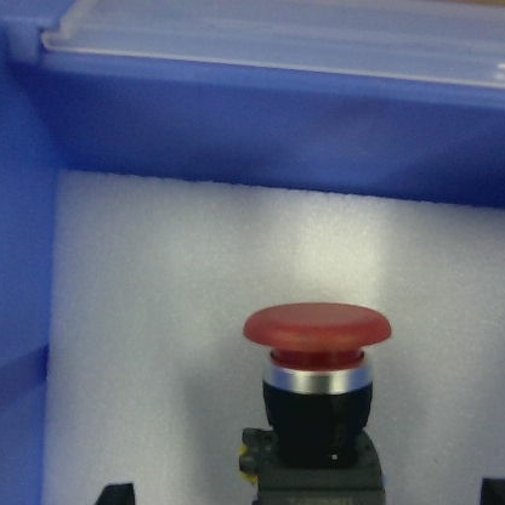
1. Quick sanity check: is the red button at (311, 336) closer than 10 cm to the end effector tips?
yes
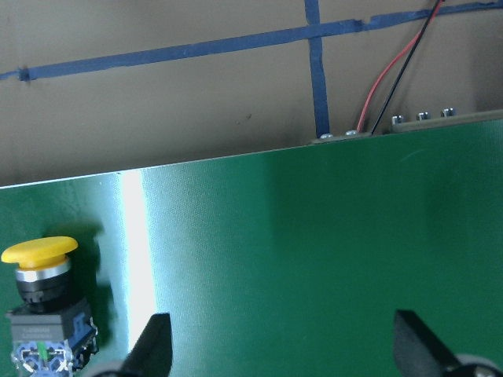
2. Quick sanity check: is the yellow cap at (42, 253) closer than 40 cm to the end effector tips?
yes
